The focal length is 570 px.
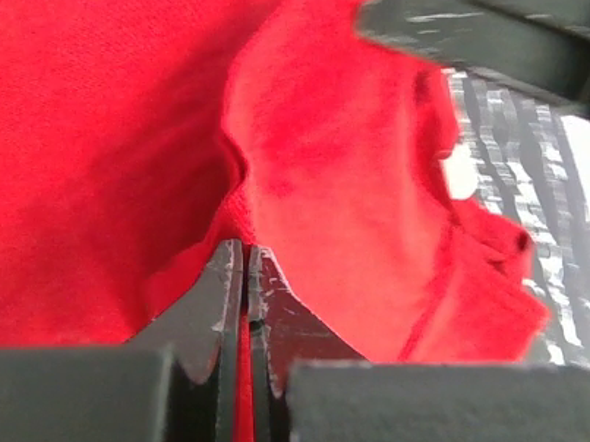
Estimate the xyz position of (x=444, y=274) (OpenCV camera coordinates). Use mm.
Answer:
(74, 26, 294)

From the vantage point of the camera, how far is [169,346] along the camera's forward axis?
0.083 m

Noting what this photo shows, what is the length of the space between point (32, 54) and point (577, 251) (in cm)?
45.8

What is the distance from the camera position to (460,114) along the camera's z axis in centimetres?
36.6

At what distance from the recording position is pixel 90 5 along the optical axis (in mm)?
181

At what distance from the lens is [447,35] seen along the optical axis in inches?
7.48

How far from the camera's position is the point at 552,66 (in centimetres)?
18.6

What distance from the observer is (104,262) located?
17.6 centimetres

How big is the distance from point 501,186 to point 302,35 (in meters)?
0.239

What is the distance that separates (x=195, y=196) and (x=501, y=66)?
113 mm

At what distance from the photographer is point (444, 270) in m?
0.295

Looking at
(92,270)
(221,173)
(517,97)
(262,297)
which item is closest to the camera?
(262,297)

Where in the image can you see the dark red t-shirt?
(5, 54)

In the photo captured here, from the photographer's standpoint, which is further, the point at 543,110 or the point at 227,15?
the point at 543,110

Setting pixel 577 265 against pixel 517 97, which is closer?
pixel 517 97

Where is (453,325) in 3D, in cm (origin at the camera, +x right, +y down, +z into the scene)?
(7.8, 5.2, 29.4)

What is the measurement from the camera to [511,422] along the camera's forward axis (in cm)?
3.4

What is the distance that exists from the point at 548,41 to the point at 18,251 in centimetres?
17.5
